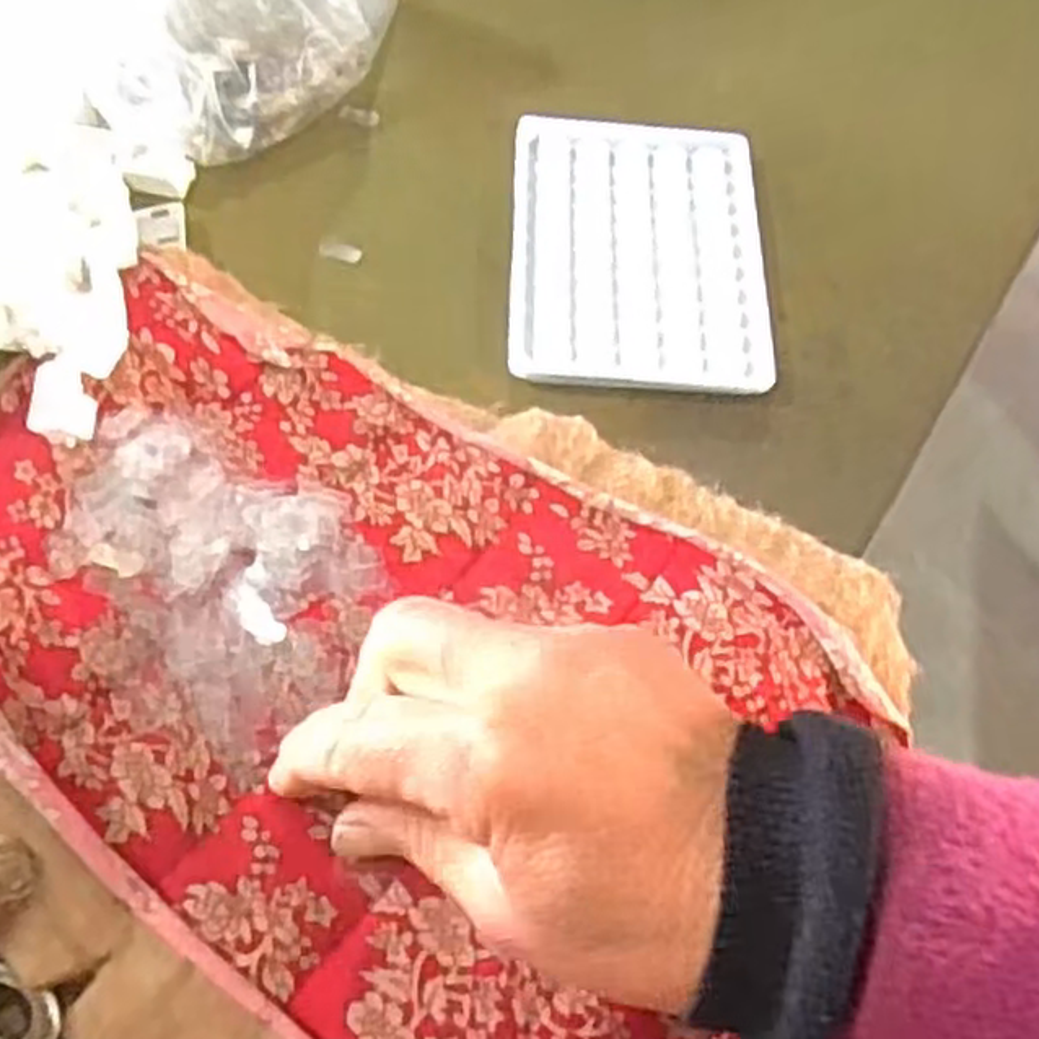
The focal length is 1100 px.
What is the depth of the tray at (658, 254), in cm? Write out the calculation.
Opposite edges: (645, 124), (645, 389)
True span ≈ 10.1 cm
Span in the image = 389 − 124 = 265 px
Depth = focal length × true span / span in the image = 1100 × 10.1 / 265 = 41.9 cm
